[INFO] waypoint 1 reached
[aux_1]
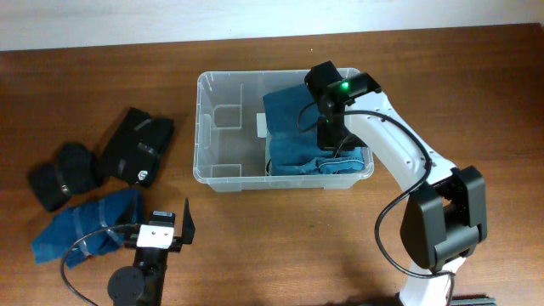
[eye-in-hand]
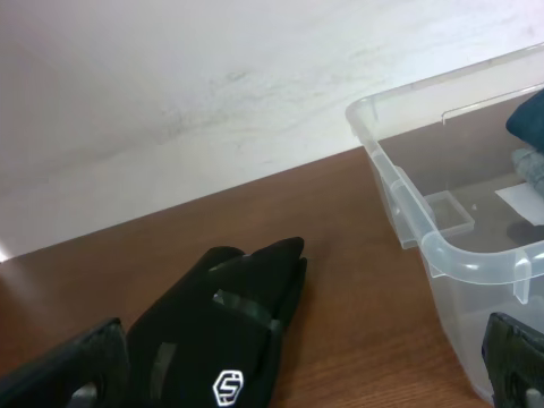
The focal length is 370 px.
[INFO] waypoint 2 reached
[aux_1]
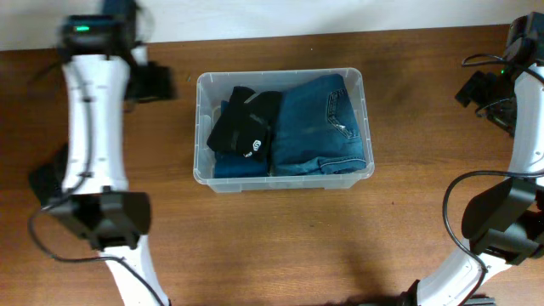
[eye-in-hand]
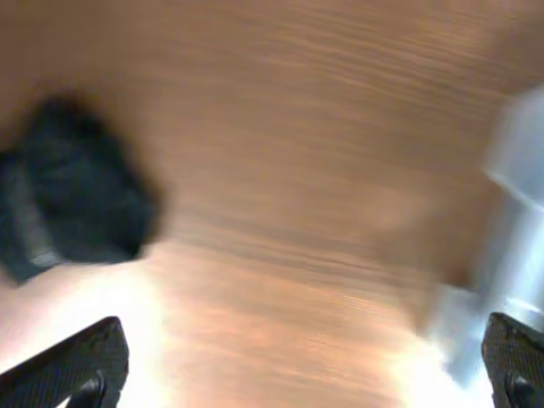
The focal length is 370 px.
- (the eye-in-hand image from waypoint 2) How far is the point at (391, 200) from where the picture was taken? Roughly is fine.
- 31 cm
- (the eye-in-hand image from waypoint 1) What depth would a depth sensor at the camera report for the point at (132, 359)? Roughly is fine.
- 28 cm
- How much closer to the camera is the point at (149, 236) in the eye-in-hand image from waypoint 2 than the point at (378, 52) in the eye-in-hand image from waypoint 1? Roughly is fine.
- 20 cm
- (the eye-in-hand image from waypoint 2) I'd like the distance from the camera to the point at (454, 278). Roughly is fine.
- 31 cm
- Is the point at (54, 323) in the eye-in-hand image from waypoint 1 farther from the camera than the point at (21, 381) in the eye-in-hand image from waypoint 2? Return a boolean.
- True
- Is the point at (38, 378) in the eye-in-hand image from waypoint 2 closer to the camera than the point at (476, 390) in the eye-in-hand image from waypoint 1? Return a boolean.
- True
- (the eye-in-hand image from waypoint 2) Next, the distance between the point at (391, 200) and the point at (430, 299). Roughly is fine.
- 10 cm
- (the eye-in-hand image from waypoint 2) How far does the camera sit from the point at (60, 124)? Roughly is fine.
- 32 cm
